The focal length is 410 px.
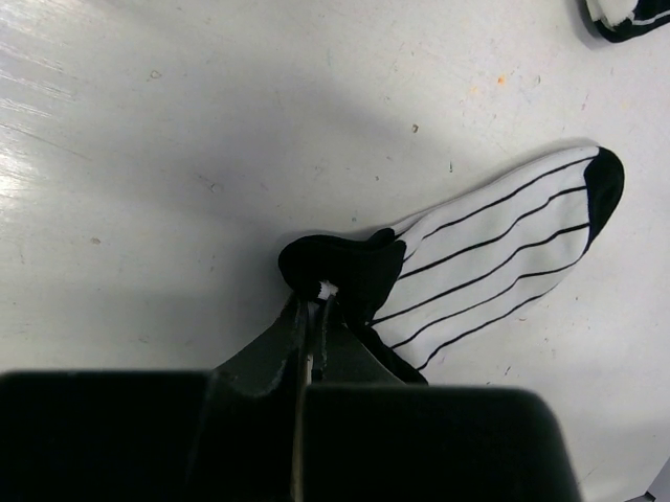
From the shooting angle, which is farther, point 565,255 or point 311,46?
point 565,255

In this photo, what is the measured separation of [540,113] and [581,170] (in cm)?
4.1

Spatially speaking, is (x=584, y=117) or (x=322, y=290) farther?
(x=584, y=117)

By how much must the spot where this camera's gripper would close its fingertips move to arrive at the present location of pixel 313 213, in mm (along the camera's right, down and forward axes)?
(-1, -32, -5)

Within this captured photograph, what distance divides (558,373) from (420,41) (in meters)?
0.248

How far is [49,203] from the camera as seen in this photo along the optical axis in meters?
0.107

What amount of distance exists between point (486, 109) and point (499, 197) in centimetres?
3.9

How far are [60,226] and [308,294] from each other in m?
0.075

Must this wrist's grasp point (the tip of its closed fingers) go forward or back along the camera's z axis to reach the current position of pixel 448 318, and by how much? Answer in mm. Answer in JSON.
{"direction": "forward", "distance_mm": 51}

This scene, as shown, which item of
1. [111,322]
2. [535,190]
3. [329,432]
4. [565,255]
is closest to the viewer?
[329,432]

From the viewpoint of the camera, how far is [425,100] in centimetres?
14.8

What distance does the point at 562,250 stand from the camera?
0.706ft

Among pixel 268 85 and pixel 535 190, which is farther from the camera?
pixel 535 190

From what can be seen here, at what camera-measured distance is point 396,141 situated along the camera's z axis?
14.9 cm

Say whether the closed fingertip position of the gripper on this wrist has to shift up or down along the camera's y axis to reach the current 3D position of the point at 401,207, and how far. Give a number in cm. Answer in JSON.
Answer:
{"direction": "up", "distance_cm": 3.6}

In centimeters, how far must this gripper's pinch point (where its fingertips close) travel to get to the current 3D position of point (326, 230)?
2.6

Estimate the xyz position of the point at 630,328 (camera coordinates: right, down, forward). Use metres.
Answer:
(0.229, 0.058, 0.312)

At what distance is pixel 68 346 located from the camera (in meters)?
0.123

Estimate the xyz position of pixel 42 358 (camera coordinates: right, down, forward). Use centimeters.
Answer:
(-8.7, 3.1, 12.0)

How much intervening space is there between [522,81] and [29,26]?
16.5 cm

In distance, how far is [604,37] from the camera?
166 millimetres

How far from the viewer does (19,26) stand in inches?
3.59

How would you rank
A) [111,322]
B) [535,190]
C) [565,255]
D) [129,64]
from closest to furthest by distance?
[129,64], [111,322], [535,190], [565,255]

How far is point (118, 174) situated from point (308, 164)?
57 mm

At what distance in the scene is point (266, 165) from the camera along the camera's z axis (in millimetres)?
130

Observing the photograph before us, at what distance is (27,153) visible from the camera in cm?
10.0

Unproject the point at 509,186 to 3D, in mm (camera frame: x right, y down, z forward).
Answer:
(78, -30, 181)
